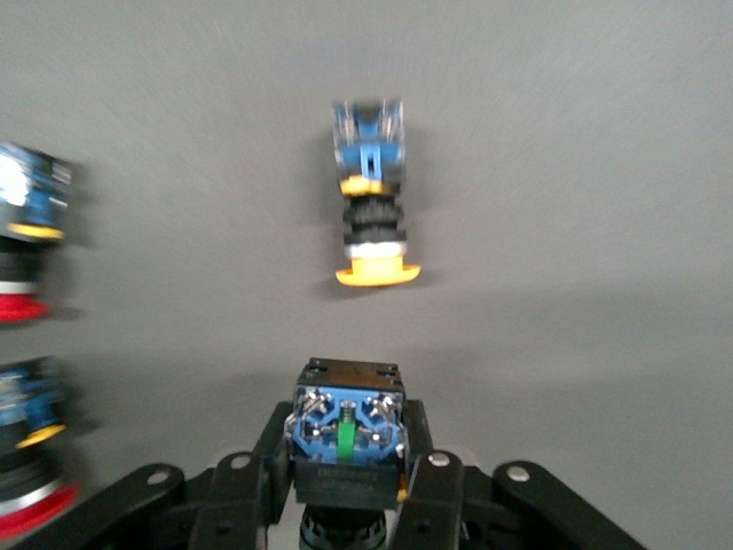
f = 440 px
Work out how far the spot at [678, 290] is from the camera's viewpoint. [cm] Answer in JSON.
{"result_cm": 23.1}
Compute the depth of the spot at [315, 143] in camera coordinates. [cm] Answer in JSON.
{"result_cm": 21.6}
The spot at [654, 171] is how far from the camera? [cm] Answer in JSON.
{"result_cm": 22.3}
Distance of the spot at [433, 104] from the lens? [cm] Answer in JSON.
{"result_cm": 21.6}
Work out how far the spot at [645, 166] is from the spot at [654, 171]. [cm] Answer in JSON.
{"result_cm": 0.5}
How far would I have to move to get from the spot at [433, 104] to the spot at [315, 143] in a straight line? [cm] Answer in JSON.
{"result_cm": 6.1}
distance from camera to the spot at [645, 166]? [cm] Answer in JSON.
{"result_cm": 22.3}
